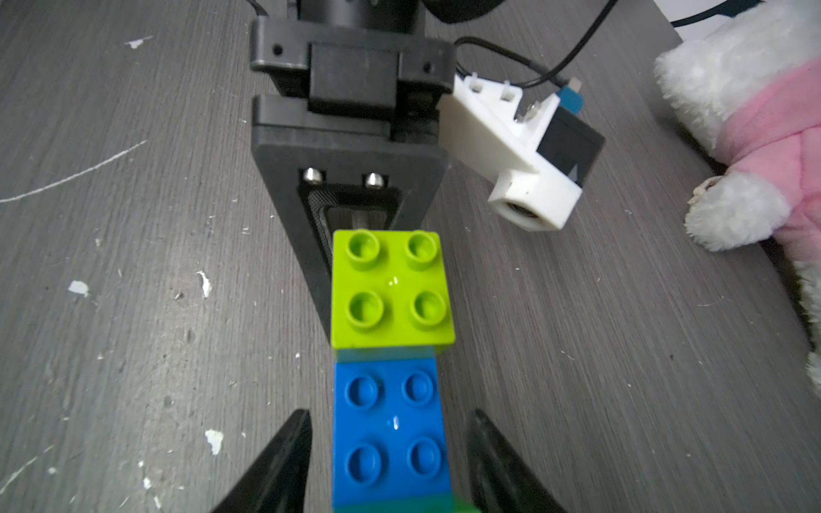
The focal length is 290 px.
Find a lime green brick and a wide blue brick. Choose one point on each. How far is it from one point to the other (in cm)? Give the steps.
Lime green brick: pixel (391, 319), depth ~ 7.5 cm
Wide blue brick: pixel (389, 428), depth ~ 7.7 cm
Gap across the image ~ 2.8 cm
Depth gap = 7.7 - 7.5 = 0.2 cm
Straight-line distance = sqrt(gap across the image**2 + depth gap**2) = sqrt(2.8**2 + 0.2**2) = 2.8 cm
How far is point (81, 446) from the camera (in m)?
0.128
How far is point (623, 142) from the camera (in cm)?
27.2
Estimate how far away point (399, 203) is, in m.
0.109
